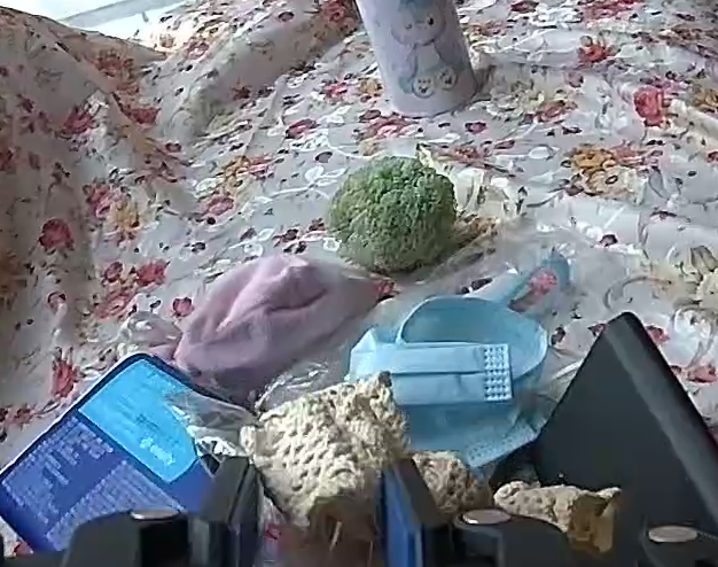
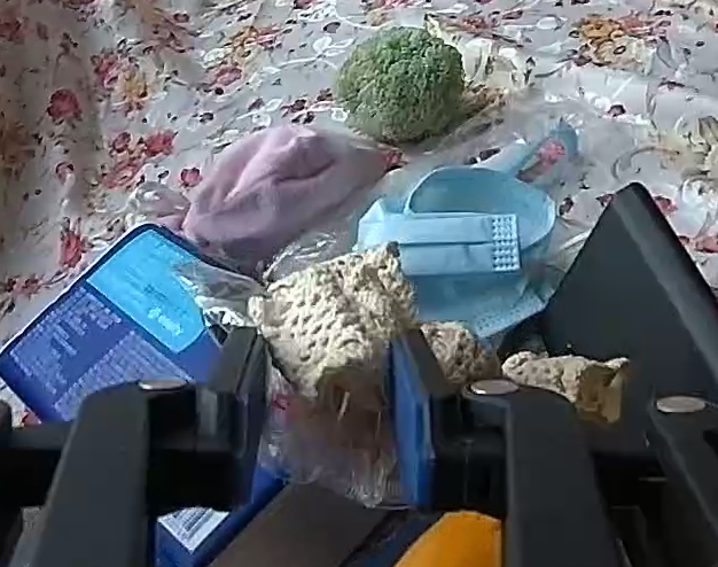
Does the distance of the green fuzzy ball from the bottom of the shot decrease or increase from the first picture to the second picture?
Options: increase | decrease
increase
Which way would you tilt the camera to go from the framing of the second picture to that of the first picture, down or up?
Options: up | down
up
